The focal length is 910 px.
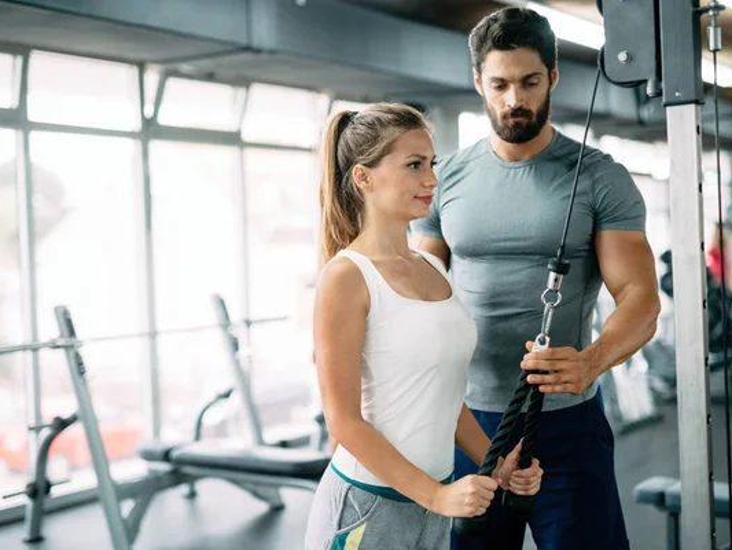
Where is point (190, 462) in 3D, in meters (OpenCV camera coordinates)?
(-0.79, 0.84, 4.08)

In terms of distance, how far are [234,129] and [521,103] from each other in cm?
497

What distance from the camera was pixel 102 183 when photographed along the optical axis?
554 centimetres

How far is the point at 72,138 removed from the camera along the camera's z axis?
5.29 m

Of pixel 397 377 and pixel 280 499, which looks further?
pixel 280 499

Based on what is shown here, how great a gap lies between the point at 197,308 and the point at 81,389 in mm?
2357

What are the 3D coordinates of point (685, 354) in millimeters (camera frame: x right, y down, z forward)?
(427, 106, 1214)

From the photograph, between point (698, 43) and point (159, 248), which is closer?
point (698, 43)

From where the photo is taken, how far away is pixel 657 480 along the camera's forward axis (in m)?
3.05

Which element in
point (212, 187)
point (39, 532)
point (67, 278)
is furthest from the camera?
point (212, 187)

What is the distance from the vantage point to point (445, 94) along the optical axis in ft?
22.7

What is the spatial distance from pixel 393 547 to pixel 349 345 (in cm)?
31

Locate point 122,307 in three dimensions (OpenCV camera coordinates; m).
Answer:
(-1.52, 0.20, 5.67)

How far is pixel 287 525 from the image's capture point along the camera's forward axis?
14.4 feet

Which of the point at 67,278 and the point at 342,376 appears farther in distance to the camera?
the point at 67,278

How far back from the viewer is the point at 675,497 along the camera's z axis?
9.27 ft

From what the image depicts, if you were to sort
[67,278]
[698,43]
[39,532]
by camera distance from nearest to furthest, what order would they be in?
[698,43]
[39,532]
[67,278]

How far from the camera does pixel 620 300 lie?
156 centimetres

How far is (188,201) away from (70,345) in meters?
2.37

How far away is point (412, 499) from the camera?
130 centimetres

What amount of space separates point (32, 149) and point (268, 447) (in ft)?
7.36

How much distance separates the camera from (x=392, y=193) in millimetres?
1378

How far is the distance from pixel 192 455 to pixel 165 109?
8.58 feet
